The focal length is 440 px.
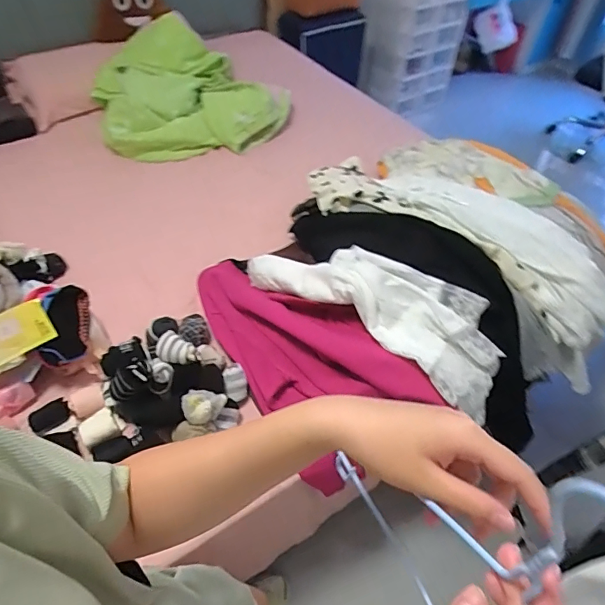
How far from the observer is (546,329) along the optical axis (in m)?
1.007

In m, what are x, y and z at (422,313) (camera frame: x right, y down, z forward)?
(0.259, 0.024, 0.957)

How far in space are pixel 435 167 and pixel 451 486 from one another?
115.5cm

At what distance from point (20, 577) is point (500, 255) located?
3.374ft

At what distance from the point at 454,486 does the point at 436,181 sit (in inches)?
41.85

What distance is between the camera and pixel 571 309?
3.297ft

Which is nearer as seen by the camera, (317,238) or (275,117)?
(317,238)

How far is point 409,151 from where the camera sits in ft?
4.734

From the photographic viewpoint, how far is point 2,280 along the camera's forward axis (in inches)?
38.62

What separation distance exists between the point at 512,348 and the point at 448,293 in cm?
24.3

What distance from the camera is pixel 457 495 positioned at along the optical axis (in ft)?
0.851

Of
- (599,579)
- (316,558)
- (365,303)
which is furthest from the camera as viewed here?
(316,558)

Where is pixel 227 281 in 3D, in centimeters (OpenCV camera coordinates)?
(-18.2, -5.2, 107.6)

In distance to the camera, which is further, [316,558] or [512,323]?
[316,558]

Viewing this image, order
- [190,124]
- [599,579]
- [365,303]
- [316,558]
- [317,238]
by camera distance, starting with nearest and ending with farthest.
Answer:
1. [599,579]
2. [365,303]
3. [317,238]
4. [316,558]
5. [190,124]

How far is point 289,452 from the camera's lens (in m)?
0.299

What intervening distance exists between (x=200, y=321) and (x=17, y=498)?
0.788m

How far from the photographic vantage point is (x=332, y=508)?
1179 mm

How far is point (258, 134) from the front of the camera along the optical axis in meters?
1.581

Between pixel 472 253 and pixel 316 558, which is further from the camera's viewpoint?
pixel 316 558

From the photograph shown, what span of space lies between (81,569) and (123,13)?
2.327 metres

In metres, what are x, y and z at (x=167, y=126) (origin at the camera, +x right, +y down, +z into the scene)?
(-0.464, -0.603, 1.517)

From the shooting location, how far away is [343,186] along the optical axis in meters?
1.192
